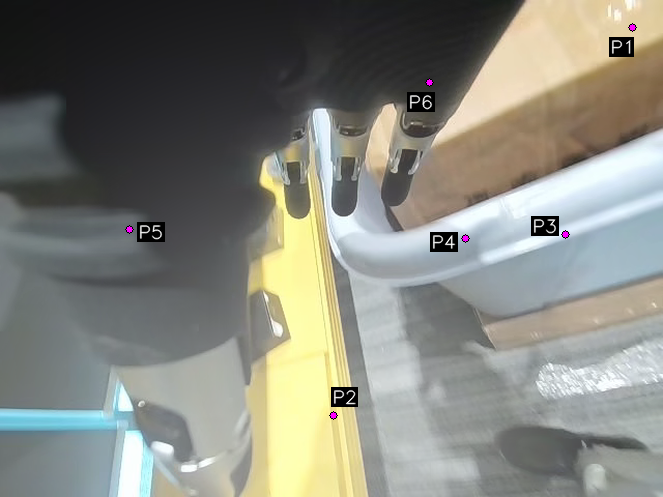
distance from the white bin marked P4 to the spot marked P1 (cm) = 16.2
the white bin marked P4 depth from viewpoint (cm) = 17.3
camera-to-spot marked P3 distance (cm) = 15.5
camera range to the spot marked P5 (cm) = 5.1
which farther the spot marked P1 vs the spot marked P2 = spot marked P2
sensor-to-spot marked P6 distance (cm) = 6.5
